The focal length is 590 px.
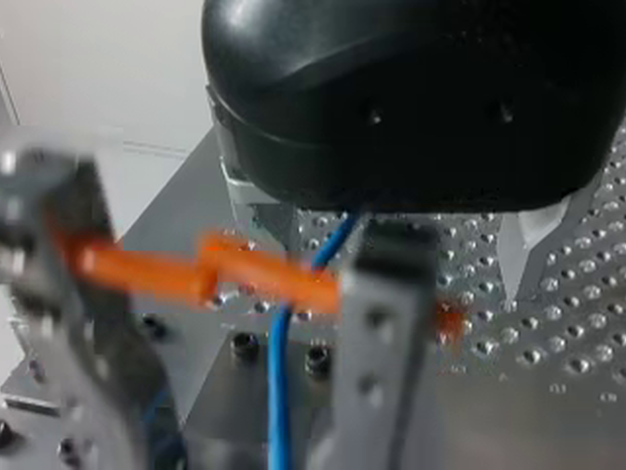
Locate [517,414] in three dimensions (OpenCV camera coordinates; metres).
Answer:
(0.080, 0.070, 0.227)

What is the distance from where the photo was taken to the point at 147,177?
5.304ft

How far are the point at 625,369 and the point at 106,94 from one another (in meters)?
1.568

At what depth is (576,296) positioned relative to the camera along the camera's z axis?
0.919 ft

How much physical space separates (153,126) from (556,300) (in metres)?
1.493

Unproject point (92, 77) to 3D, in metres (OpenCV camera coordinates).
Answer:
(-0.558, -0.401, 1.575)

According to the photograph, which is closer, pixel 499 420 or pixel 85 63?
pixel 499 420

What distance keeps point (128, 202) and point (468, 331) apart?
1.380 meters

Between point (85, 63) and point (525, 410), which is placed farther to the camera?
point (85, 63)

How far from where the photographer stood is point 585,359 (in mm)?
249

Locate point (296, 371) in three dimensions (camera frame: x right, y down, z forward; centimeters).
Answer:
(-0.7, 5.4, 23.8)

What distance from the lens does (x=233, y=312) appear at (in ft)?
0.883

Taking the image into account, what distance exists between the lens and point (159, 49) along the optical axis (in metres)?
1.477

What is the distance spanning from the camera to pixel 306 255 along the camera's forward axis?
301 mm

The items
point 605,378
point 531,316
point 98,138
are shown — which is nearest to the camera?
point 605,378

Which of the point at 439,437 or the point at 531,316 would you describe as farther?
the point at 531,316

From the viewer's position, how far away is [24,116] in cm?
171.3

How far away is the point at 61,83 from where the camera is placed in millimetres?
1611

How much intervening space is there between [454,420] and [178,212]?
0.603 feet

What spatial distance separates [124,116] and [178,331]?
1.485 metres

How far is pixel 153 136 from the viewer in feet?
5.428

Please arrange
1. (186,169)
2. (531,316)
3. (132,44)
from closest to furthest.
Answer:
(531,316), (186,169), (132,44)

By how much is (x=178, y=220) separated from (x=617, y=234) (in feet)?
0.787
